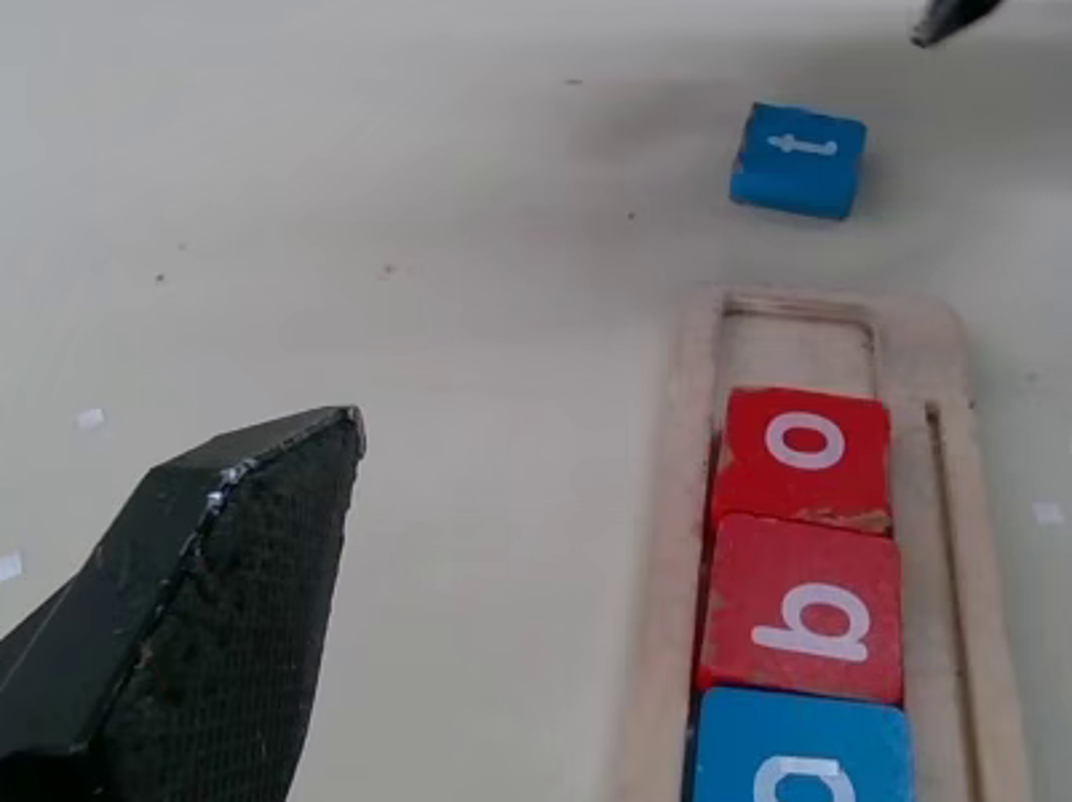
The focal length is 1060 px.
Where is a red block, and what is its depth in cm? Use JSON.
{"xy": [800, 618], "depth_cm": 16.4}
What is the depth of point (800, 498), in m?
0.180
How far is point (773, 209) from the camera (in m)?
0.256
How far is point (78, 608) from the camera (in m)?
0.065
